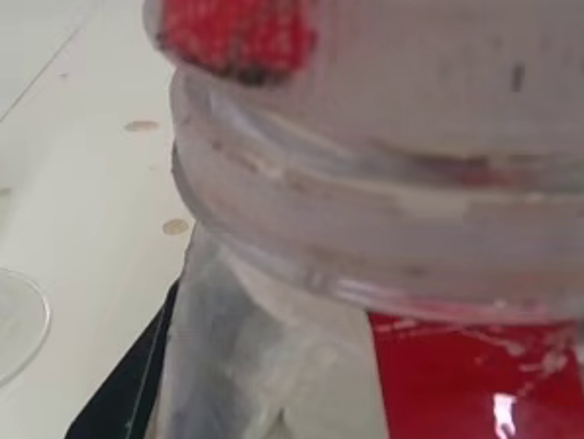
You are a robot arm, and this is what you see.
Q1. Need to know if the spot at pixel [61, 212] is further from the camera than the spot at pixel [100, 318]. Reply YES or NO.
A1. YES

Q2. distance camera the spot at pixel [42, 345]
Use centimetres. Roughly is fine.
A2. 27 centimetres

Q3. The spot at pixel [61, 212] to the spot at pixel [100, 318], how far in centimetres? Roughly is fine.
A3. 7 centimetres

